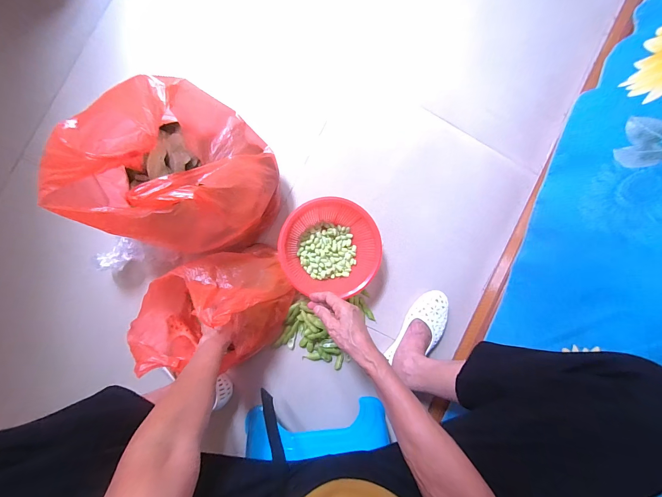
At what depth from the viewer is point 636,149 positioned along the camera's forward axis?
0.455m

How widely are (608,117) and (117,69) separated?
0.943m

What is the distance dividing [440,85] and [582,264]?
512 mm

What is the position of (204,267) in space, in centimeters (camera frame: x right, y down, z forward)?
(-21.8, 3.3, 51.1)

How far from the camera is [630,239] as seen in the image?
41.1 cm

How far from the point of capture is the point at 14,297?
0.699m

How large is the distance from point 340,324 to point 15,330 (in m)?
0.830

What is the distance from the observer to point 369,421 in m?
0.576

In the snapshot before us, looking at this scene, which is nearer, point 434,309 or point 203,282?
point 203,282

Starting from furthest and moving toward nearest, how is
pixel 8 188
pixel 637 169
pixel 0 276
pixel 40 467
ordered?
pixel 0 276 > pixel 8 188 > pixel 637 169 > pixel 40 467

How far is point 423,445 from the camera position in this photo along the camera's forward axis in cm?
35.1

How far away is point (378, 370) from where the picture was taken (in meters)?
0.399

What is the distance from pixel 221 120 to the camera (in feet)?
1.710

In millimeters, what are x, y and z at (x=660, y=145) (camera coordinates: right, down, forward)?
(478, -150, 435)

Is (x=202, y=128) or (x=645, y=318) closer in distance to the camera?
(x=645, y=318)

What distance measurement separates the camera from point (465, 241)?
26.78 inches

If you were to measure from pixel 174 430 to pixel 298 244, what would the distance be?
15.07 inches

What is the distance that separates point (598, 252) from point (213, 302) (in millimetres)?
591

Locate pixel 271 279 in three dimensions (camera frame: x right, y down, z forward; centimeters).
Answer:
(-11.0, 5.7, 55.1)

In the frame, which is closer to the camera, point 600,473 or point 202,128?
point 600,473

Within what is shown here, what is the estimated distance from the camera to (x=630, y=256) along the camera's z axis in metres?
0.406

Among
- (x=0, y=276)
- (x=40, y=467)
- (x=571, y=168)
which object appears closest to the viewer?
(x=40, y=467)
